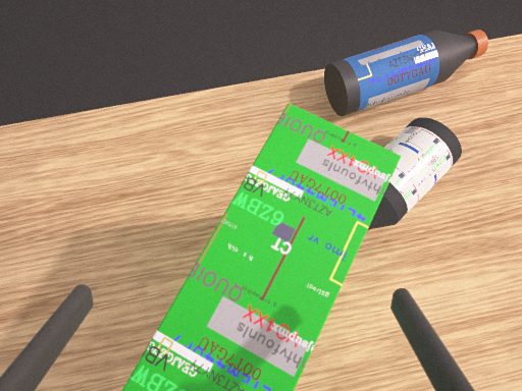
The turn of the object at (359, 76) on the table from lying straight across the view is 20 deg.
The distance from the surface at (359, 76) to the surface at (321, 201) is 10.3 in.
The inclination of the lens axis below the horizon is 74 deg.
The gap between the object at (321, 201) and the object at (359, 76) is 5.2 in.
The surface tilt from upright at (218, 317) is 90 deg.
